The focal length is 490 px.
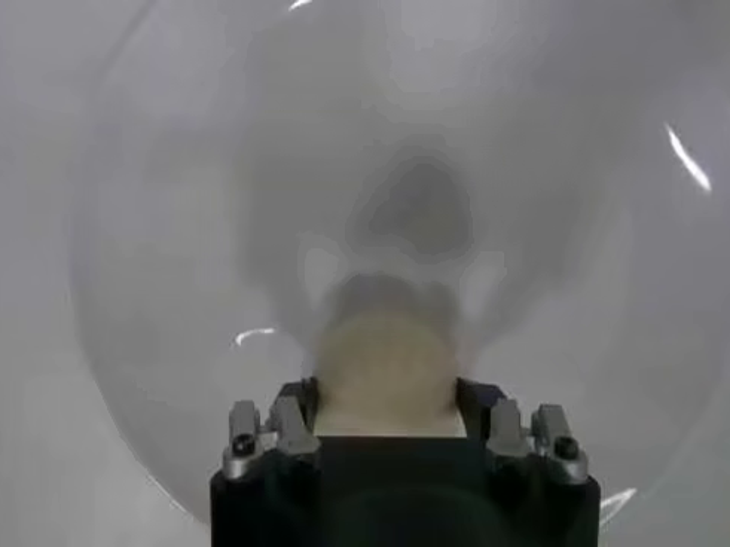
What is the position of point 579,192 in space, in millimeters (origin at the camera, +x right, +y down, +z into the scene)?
(107, -40, 247)

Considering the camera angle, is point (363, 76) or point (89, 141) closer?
point (89, 141)

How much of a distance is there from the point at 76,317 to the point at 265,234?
0.092 meters

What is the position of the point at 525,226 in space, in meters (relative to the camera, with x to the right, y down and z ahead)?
(0.081, -0.023, 0.247)

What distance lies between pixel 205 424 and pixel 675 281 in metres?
0.247

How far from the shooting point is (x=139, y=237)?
0.735 feet

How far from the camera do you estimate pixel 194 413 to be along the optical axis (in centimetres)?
24.0

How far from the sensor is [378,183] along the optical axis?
241mm

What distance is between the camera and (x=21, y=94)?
230mm

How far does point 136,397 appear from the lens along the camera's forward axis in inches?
9.04

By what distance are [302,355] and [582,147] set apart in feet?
0.567

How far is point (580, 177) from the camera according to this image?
0.246 m

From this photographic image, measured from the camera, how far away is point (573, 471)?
0.475 feet

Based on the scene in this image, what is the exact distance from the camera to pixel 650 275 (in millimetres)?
251

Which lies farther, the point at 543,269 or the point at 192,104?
the point at 543,269

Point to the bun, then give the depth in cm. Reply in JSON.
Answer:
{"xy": [385, 358], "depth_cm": 24.9}

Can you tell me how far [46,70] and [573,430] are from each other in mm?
315

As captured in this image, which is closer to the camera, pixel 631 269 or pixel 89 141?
pixel 89 141
